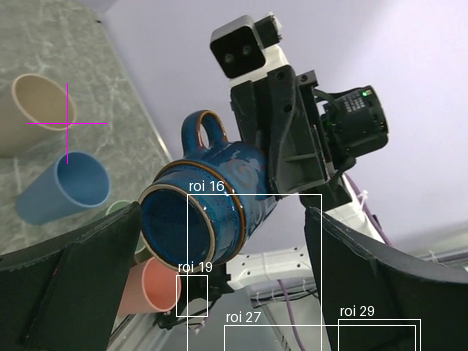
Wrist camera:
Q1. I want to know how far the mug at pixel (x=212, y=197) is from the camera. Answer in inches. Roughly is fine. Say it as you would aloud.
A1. Five inches

